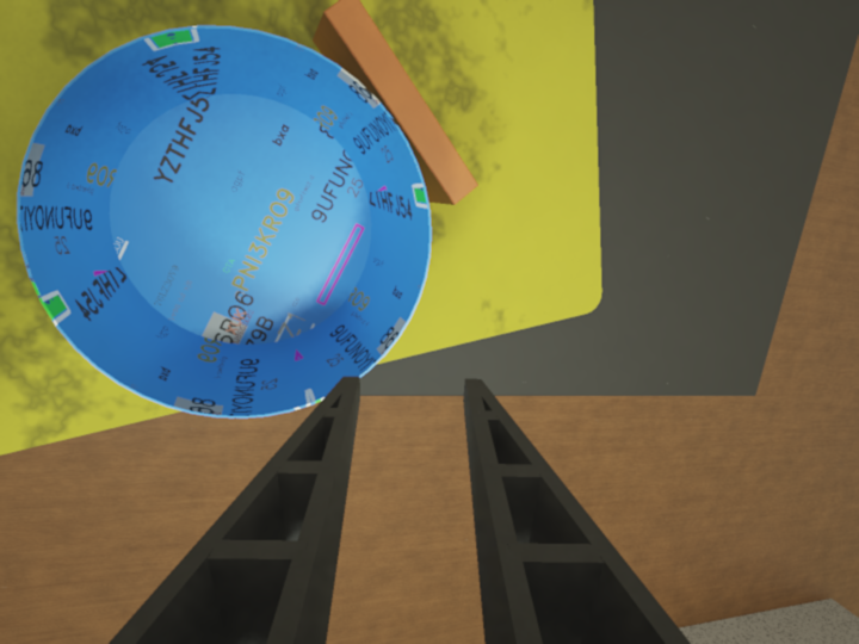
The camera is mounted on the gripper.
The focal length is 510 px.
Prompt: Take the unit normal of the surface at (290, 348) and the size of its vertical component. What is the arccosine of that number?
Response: 73 deg

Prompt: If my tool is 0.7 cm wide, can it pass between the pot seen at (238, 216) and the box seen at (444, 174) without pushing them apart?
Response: yes

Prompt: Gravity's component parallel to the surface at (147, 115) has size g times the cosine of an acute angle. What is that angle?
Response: 18 deg

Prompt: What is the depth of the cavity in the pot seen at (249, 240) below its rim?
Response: 9.4 cm

